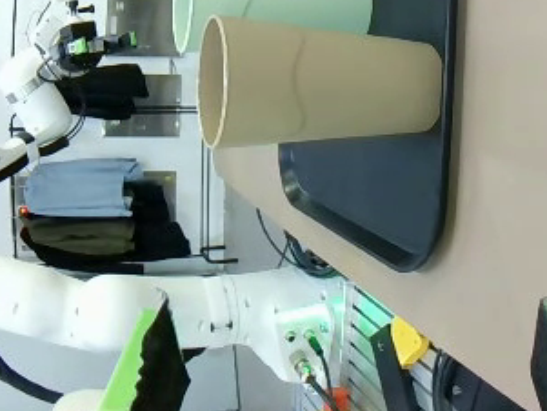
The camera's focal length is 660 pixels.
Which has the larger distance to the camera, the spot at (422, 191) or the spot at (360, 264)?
the spot at (360, 264)
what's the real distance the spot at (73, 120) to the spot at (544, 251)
107.0 cm
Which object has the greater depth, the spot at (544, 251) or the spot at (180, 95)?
the spot at (180, 95)
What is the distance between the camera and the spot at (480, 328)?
41.5 cm
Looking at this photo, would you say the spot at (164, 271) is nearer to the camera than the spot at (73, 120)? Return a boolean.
false
